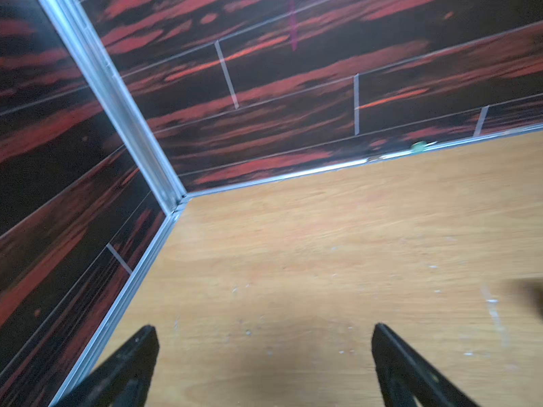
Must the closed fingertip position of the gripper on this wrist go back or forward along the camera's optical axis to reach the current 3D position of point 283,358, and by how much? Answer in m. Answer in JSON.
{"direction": "forward", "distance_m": 0.139}

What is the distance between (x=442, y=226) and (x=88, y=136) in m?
0.567

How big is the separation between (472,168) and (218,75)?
17.35 inches

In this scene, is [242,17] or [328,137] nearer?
[242,17]

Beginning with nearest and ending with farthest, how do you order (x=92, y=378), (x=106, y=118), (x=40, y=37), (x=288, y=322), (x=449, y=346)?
(x=92, y=378)
(x=449, y=346)
(x=288, y=322)
(x=40, y=37)
(x=106, y=118)

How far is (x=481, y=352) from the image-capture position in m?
0.202

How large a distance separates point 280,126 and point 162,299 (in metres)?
0.356

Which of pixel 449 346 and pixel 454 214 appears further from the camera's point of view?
pixel 454 214

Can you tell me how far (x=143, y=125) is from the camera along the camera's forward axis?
0.472 m

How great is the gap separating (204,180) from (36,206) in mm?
302

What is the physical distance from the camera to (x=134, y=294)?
1.183 ft

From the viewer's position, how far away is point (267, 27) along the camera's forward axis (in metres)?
0.362

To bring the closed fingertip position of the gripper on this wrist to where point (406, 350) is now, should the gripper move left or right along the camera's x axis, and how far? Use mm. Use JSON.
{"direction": "right", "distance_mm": 51}

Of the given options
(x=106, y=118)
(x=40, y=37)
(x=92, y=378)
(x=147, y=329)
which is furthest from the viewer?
(x=106, y=118)

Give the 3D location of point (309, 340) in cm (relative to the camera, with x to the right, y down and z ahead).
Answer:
(3.9, 13.5, 24.1)

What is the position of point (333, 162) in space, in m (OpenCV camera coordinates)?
(0.132, -0.082, 0.505)

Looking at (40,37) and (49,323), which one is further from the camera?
(40,37)

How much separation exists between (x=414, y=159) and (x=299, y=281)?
1.013 ft

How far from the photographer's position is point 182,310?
0.306 metres

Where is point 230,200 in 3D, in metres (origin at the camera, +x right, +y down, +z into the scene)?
(-0.088, -0.005, 0.485)

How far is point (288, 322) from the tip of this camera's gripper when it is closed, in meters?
0.184

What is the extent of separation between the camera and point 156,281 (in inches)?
14.38

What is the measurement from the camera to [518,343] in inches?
7.91

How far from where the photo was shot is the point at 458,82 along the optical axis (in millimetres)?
402

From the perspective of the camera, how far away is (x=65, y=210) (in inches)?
13.40

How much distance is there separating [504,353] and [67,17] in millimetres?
680

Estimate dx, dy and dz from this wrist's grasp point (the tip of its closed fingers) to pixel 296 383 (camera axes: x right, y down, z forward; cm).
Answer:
(2.8, 10.8, 12.0)
